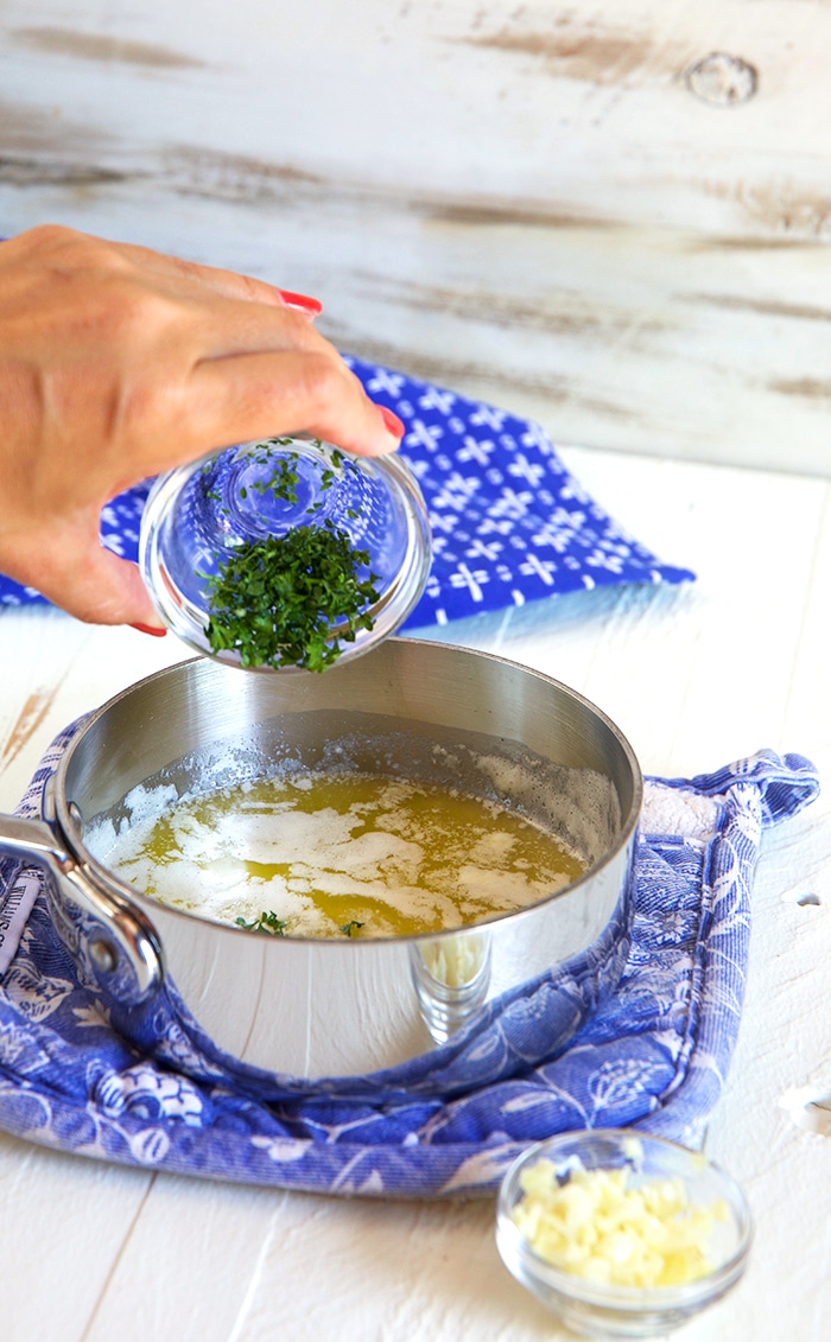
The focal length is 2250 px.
gripper opening for the small glass bowl near (265, 512): 7 cm
